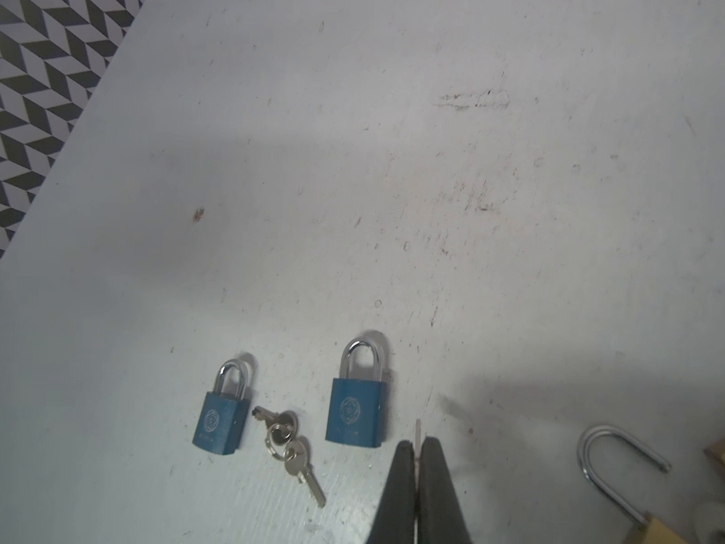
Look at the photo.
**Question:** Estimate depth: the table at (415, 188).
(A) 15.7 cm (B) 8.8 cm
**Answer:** (A)

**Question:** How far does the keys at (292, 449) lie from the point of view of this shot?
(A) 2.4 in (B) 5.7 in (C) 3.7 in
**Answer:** (B)

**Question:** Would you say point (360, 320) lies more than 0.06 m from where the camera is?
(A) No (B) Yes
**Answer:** (B)

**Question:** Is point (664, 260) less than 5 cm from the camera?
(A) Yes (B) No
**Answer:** (B)

